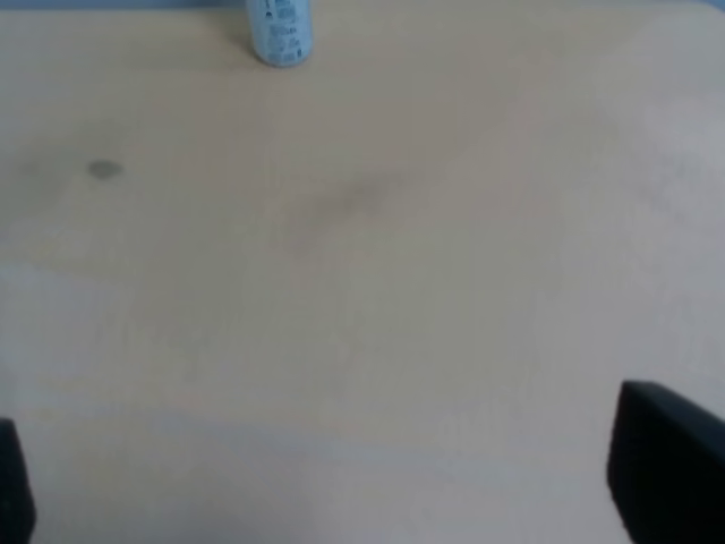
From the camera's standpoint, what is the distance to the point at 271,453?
0.386m

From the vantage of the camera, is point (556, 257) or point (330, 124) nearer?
point (556, 257)

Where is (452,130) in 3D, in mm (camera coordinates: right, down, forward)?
(66, -123, 548)

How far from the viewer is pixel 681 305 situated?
1.476 ft

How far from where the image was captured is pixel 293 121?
1.809ft

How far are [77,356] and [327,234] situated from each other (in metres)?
0.177

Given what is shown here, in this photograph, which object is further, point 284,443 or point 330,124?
point 330,124

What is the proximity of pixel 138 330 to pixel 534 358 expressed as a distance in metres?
0.244

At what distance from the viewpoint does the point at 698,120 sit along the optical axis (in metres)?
0.558

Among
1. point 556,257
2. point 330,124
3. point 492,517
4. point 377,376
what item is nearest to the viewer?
point 492,517

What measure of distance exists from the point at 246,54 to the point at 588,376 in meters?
0.393

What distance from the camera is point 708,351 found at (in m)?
0.429

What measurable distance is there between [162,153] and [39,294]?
0.469ft

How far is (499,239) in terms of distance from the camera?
1.579 ft

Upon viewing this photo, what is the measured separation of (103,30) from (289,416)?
0.419 m

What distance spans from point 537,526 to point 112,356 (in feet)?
0.861

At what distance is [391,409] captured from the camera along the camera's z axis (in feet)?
1.322

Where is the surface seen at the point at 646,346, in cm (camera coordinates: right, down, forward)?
(17.1, 3.7, 43.1)

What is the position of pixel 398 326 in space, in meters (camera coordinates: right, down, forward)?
(0.018, 0.026, 0.437)

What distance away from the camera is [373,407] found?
1.325ft

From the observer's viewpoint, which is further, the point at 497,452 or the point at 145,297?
the point at 145,297

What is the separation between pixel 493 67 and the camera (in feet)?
1.954

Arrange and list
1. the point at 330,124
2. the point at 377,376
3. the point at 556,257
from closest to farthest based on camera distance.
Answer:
the point at 377,376 → the point at 556,257 → the point at 330,124
